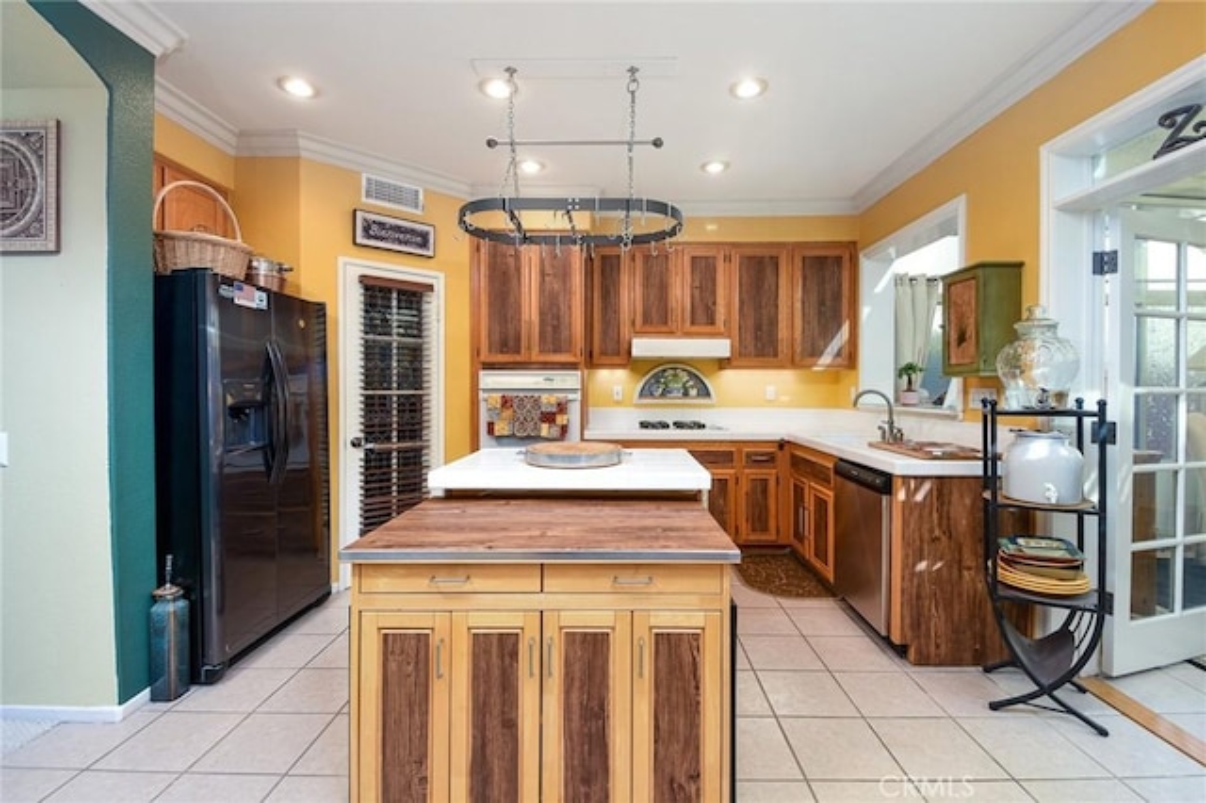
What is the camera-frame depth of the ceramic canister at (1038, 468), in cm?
209.4
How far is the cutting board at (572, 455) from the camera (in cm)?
206.4
